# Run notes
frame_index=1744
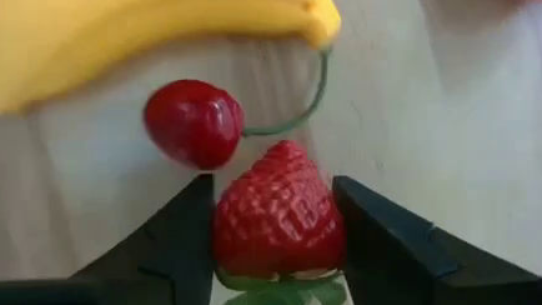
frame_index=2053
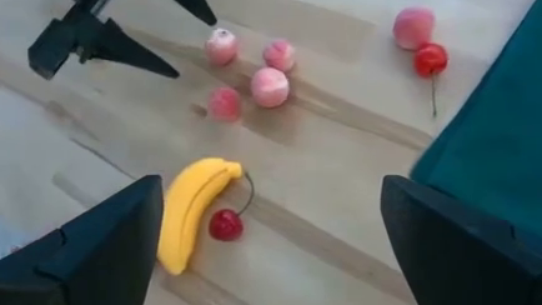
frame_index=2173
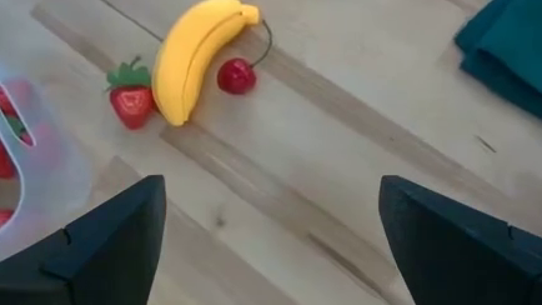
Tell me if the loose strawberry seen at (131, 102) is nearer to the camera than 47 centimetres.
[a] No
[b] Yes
[b]
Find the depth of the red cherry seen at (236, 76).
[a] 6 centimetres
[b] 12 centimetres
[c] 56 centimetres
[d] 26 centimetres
[d]
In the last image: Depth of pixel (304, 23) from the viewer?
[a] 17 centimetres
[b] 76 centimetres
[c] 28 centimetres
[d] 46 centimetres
[c]
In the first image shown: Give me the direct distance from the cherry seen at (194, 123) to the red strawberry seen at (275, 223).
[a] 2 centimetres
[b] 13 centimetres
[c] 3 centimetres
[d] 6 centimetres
[c]
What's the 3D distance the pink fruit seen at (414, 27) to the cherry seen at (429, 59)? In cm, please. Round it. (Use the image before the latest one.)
3 centimetres
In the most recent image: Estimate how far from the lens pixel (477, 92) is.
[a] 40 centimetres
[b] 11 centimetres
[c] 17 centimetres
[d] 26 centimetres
[d]
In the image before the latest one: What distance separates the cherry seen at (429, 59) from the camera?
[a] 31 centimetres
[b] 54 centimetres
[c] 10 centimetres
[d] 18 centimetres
[a]
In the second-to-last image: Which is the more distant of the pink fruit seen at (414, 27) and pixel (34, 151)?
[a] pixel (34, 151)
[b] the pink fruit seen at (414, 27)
[a]
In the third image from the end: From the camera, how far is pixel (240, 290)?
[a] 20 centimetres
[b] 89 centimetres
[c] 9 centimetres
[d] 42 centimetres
[c]
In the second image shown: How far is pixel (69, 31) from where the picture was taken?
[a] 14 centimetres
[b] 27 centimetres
[b]
